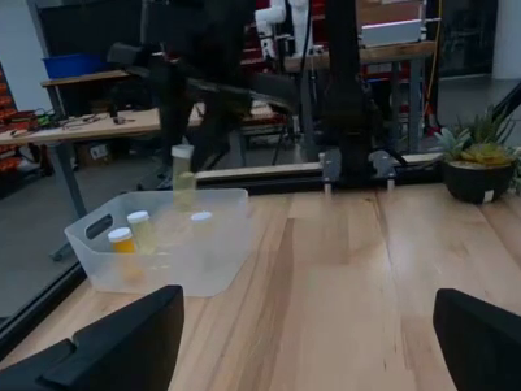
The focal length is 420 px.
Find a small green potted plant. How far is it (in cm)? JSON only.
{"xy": [486, 169], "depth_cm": 58.3}
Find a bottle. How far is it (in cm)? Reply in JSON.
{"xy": [142, 229], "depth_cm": 52.9}
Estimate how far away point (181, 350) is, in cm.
38.9
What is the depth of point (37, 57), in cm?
428.9
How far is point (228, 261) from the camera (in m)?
0.489
